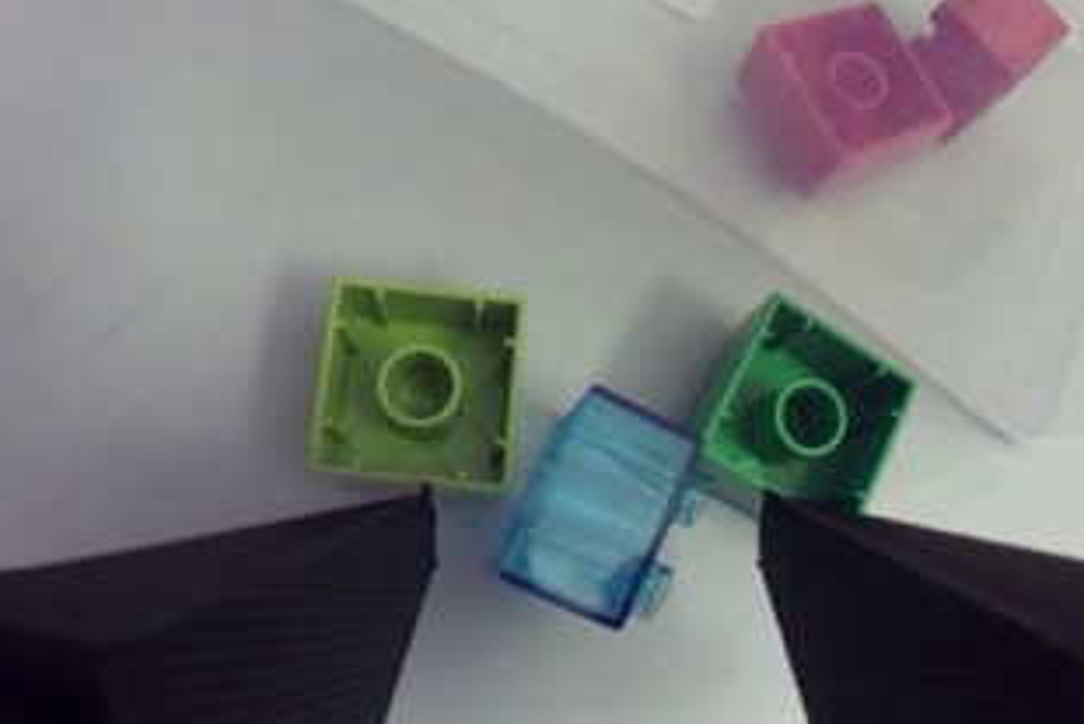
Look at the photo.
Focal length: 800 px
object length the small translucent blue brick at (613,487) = 1.2 in.
